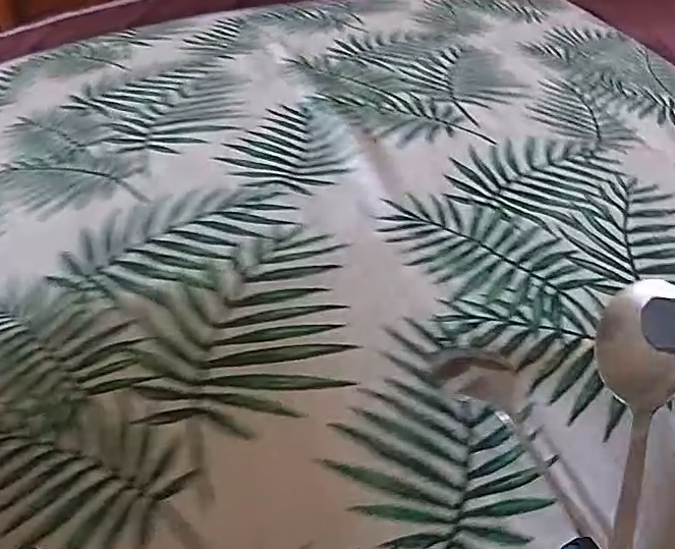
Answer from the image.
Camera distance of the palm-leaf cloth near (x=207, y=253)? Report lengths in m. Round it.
around 0.29 m
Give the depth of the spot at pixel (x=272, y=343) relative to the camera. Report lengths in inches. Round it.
around 10 in
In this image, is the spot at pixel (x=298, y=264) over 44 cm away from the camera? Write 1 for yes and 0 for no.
0
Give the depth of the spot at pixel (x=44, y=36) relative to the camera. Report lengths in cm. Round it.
around 91 cm
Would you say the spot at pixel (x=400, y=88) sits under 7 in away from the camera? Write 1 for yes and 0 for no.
0
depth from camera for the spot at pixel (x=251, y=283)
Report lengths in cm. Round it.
around 27 cm
